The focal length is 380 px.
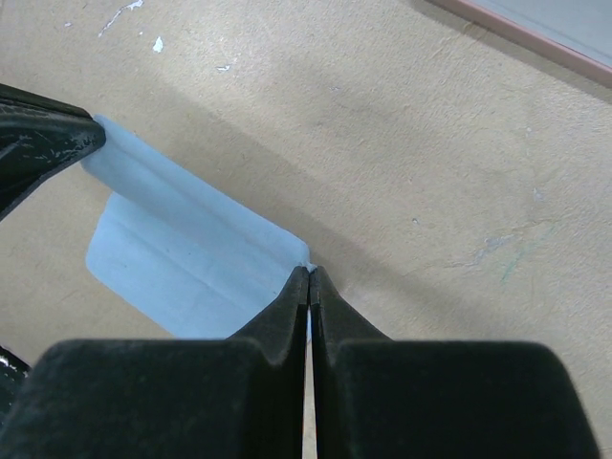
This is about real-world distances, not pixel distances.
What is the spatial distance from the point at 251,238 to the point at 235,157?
0.044 m

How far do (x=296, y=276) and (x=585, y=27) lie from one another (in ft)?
0.485

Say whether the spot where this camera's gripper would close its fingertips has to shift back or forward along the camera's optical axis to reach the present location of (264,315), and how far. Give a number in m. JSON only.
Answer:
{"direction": "back", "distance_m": 0.055}

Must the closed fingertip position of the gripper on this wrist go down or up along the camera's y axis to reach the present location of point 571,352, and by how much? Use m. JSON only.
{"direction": "down", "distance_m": 0.040}

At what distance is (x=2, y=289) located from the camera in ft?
0.808

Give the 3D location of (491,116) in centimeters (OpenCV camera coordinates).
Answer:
(7.7, -5.1, 16.0)

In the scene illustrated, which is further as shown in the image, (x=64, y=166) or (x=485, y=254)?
(x=485, y=254)

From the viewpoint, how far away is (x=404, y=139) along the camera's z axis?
0.559ft

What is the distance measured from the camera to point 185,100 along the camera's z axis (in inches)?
7.45

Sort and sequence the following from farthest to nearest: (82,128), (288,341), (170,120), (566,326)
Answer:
1. (170,120)
2. (566,326)
3. (82,128)
4. (288,341)

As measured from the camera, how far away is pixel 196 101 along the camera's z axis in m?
0.188

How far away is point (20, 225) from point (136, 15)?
0.147 metres

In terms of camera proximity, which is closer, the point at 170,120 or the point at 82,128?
the point at 82,128

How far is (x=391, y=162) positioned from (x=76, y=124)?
13.1cm

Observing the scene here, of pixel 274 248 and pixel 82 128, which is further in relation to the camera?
pixel 274 248

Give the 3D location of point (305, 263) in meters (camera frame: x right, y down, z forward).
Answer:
(-0.003, 0.013, 0.170)

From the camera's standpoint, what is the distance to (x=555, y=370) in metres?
0.033

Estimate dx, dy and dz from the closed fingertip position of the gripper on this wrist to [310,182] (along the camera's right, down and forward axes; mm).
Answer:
(0, -41, 35)

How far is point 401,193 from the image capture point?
0.577ft

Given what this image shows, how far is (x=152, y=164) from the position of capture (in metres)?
0.179

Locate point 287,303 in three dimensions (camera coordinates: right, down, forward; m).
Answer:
(-0.007, 0.019, 0.103)

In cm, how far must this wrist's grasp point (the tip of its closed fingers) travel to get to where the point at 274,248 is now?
3.2

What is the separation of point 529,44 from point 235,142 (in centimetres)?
13.5

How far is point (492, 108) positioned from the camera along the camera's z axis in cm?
16.0

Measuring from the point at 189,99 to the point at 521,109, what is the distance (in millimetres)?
155

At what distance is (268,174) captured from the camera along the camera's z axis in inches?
7.41

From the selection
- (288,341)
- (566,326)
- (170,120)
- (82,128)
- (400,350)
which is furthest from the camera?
(170,120)
